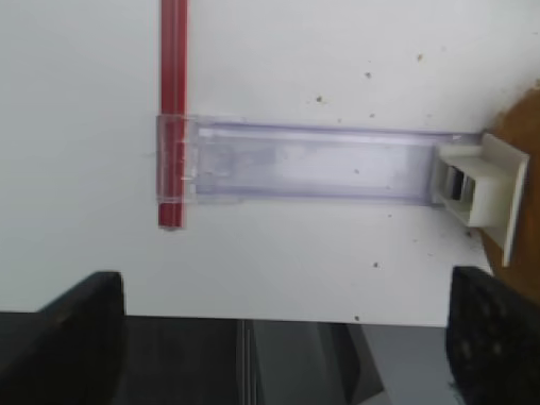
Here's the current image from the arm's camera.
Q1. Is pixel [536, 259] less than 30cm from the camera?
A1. Yep

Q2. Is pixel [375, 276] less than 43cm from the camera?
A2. Yep

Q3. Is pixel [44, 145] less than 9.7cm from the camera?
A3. Nope

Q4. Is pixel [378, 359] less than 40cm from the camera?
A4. Nope

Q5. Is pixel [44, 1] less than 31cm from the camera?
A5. Yep

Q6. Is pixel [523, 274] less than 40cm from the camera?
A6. Yep

